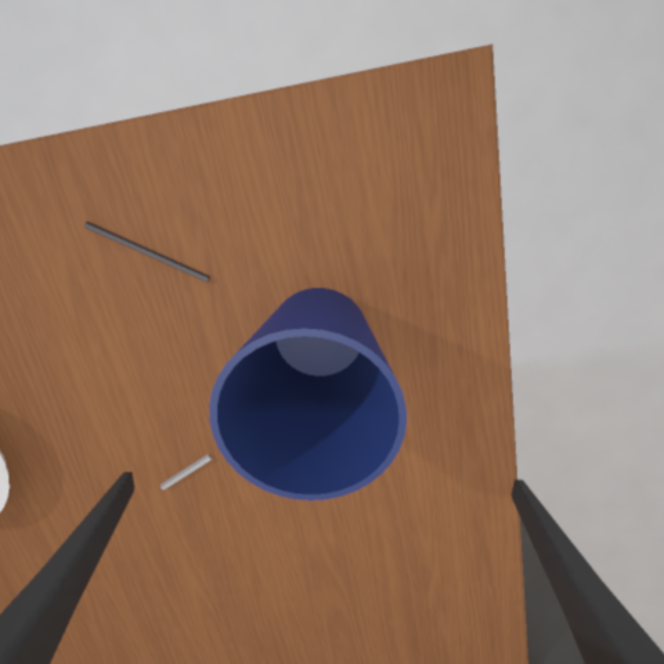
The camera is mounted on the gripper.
<question>What is the Euclidean distance from the gripper fingertips to the cup at (309, 401)?</question>
<answer>~12.7 cm</answer>
<question>tcp to the driver bit at (186, 472) along the approach axis, how far</question>
<answer>~14.4 cm</answer>
<question>Which direction, left or right, aligns the end effector with the driver bit at (186, 472)?</question>
<answer>left</answer>
<question>Left of the end effector or right of it, where's the driver bit at (147, 251)?</question>
<answer>left</answer>
<question>Give me the side offset to the surface at (85, 594), measured from the fingertips.</question>
<answer>17.6 cm left</answer>
<question>How far in the gripper's pointing direction does the driver bit at (147, 251) lie beyond the fingertips?</question>
<answer>~14.8 cm</answer>
<question>Teleop question: on the wrist feed, do I drive up or down to aim at the driver bit at (147, 251)?</question>
<answer>up</answer>
<question>Should the jaws be shifted right to match up with the surface at (29, 216)? Answer yes or no.</question>
<answer>no</answer>
